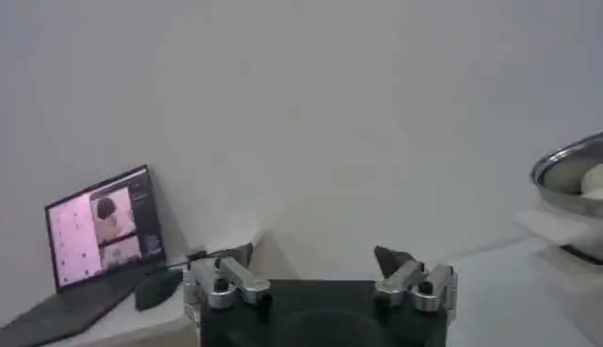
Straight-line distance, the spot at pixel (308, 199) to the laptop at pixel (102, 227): 56.1 cm.
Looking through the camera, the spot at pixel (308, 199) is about 74.3 cm away.
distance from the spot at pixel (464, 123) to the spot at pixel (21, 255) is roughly 129.6 cm
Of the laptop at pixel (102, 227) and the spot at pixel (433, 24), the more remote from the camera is the laptop at pixel (102, 227).
